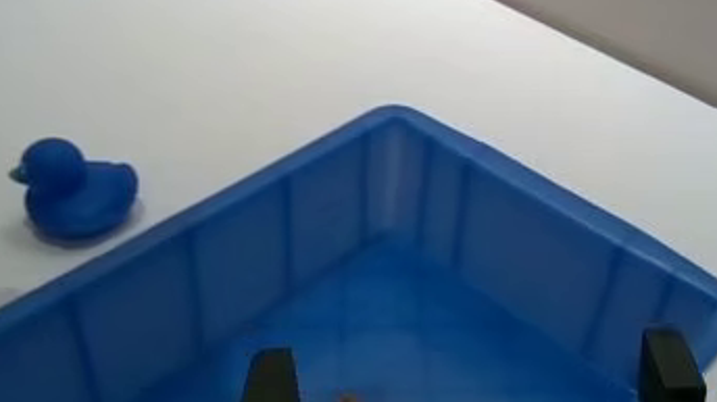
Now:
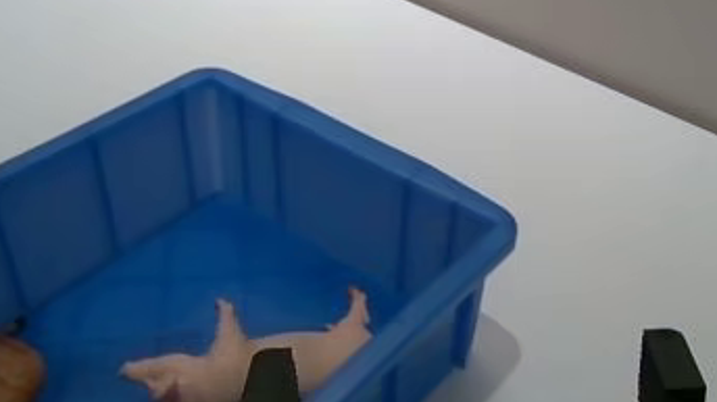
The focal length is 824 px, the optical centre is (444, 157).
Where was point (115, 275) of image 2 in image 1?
[291, 318]
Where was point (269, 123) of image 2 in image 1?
[460, 169]
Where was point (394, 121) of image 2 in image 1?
[557, 162]
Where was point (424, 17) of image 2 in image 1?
[578, 49]
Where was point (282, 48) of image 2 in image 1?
[435, 75]
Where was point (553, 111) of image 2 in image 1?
out of view
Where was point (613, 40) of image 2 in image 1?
out of view
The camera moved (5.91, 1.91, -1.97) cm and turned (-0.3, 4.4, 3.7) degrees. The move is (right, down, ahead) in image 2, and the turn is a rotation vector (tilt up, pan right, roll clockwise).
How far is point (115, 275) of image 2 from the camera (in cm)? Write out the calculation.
Match in image 1: (291, 318)
Lens distortion: small
Without the rotation = (291, 318) rotated by (0.3, -4.4, -3.7) degrees = (236, 328)
Shift in x = 236 - 115 = 121 px
Pixels from centre = 236 - 444 = -208 px
Depth = (focal length * move right - pixels from centre * move ahead) / shift = (824 * 5.91 - (-208) * (-1.97)) / 121 = (4869.84 - 409.76) / 121 = 4460.08 / 121 = 36.9 cm
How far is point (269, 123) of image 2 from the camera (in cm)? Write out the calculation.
Match in image 1: (460, 169)
Lens distortion: small
Without the rotation = (460, 169) rotated by (0.3, -4.4, -3.7) degrees = (397, 166)
Shift in x = 397 - 269 = 128 px
Pixels from centre = 397 - 444 = -47 px
Depth = (focal length * move right - pixels from centre * move ahead) / shift = (824 * 5.91 - (-47) * (-1.97)) / 128 = (4869.84 - 92.59) / 128 = 4777.25 / 128 = 37.3 cm
